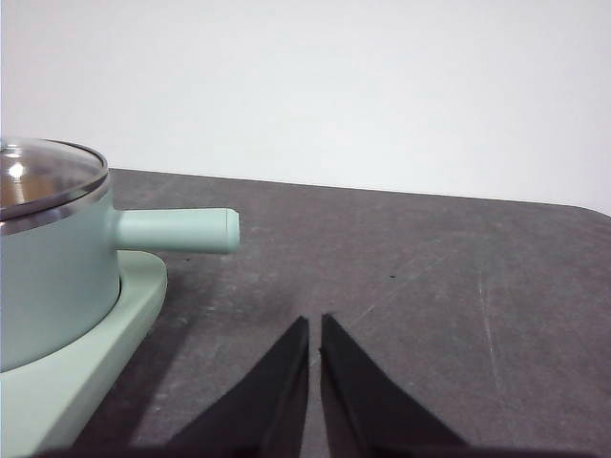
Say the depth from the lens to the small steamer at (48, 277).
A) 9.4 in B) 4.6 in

A

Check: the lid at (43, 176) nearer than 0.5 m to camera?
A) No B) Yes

B

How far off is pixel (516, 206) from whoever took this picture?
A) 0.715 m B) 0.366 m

A

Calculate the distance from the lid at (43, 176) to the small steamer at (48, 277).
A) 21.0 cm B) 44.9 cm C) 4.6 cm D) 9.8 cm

D

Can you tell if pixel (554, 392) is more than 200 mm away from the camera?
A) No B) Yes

B

